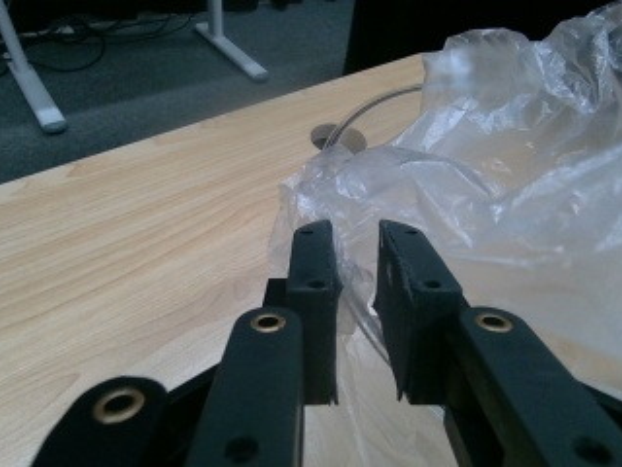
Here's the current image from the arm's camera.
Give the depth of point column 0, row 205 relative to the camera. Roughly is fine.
30 cm.
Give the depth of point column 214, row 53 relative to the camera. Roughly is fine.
173 cm.
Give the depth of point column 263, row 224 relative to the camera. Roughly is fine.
32 cm.
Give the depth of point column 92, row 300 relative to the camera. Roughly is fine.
26 cm.
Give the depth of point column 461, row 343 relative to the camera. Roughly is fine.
7 cm.
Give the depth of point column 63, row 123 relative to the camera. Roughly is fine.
129 cm.
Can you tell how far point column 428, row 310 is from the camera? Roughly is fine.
7 cm.
